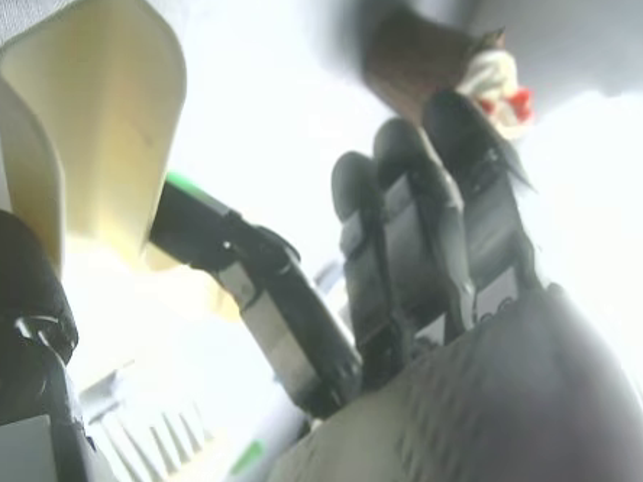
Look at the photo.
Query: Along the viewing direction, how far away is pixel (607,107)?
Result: 267 millimeters
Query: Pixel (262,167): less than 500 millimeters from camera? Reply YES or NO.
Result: YES
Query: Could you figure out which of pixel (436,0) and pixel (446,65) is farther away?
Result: Pixel (436,0)
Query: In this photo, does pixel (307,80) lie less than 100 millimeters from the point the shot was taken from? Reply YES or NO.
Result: NO
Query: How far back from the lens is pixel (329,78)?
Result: 235 millimeters
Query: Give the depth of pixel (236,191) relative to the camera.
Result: 241 millimeters
